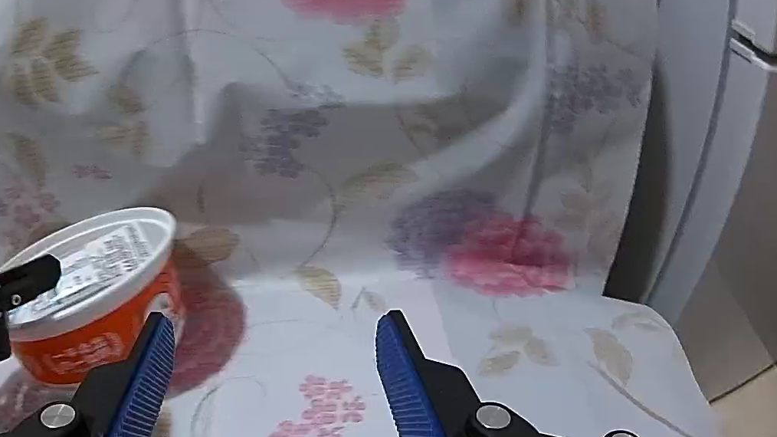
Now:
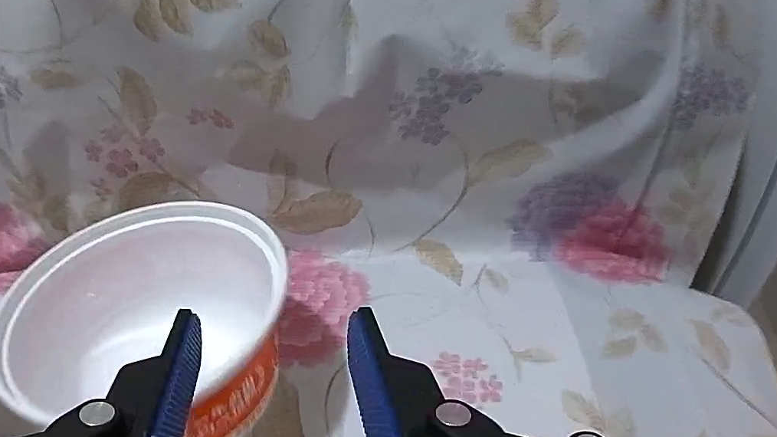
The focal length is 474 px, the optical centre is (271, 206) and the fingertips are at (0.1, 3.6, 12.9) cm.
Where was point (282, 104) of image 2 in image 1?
[145, 155]
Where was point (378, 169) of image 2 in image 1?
[250, 203]
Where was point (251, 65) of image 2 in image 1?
[114, 124]
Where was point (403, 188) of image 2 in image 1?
[277, 219]
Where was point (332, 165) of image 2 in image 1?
[206, 204]
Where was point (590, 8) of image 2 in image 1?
[435, 24]
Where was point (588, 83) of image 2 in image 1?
[438, 102]
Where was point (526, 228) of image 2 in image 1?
[408, 248]
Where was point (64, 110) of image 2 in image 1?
out of view
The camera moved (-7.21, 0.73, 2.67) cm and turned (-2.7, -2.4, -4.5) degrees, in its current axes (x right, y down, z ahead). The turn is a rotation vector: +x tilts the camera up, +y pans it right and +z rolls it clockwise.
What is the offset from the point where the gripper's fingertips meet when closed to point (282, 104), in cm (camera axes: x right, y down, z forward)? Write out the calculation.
In image 1: (145, 155)
Lens distortion: small
With the camera's turn undone = (145, 155) rotated by (2.7, 2.4, 4.5) degrees = (170, 124)
Parallax in x = 170 - 282 = -112 px
Pixels from centre = 170 - 271 = -101 px
Depth = (focal length * move right - pixels from centre * move ahead) / parallax = (474 * (-7.21) - (-101) * 2.67) / (-112) = (-3417.54 - (-269.67)) / (-112) = -3147.87 / (-112) = 28.1 cm
Right of the camera = (x - centre x) * depth / focal length = (282 - 271) * 28.1 / 474 = 0.7 cm
Down from the camera = (y - centre y) * depth / focal length = (104 - 206) * 28.1 / 474 = -6.0 cm
Offset = (right, down, depth) - fingertips = (0.7, -6.0, 28.1) - (0.1, 3.6, 12.9) = (0.6, -9.6, 15.2) cm
If I closed now, would that point be between the fingertips? no
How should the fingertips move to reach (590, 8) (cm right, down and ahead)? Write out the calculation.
In image 1: (435, 24)
Lens distortion: too large to triangulate
Depth ≈ 20.9 cm
Right of the camera ≈ 18.3 cm
Down from the camera ≈ -11.4 cm
Offset = (right, down, depth) - fingertips = (18.3, -11.4, 20.9) - (0.1, 3.6, 12.9) = (18.2, -15.0, 8.0) cm
If I closed now, would that point be between the fingertips? no
